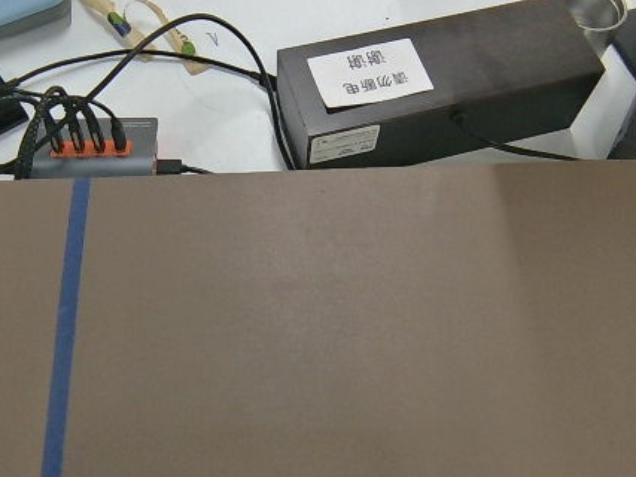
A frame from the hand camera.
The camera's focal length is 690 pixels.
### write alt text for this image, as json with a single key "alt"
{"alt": "a plain brown surface with a blue stripe, with electronics and cables on a white table behind it"}

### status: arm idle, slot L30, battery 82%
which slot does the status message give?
it's slot L30

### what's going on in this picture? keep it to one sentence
a brown board with a strip of blue along its left side fills most of the view, and past its edge there's a white table with a long black box, a hub full of plugs and some black cables.

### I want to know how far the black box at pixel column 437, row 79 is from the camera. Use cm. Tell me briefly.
It's roughly 50.2 cm from the lens.

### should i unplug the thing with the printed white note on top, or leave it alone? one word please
leave

